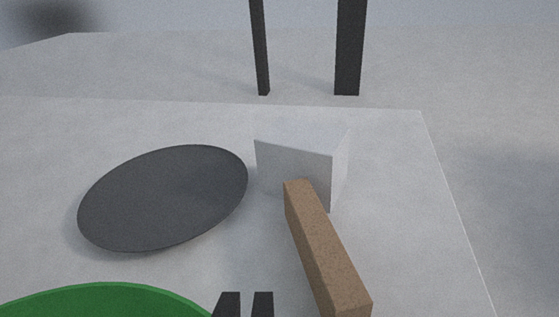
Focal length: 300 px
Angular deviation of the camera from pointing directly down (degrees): 57°
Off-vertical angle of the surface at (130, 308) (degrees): 22°
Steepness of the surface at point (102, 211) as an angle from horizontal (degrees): 14°
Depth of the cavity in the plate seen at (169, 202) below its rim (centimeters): 1 cm
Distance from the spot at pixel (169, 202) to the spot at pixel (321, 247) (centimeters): 16 cm
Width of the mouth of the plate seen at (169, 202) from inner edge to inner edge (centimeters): 15 cm
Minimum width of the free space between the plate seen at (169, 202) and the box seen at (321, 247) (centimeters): 4 cm
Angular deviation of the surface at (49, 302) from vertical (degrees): 20°
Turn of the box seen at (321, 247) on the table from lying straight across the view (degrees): 77°
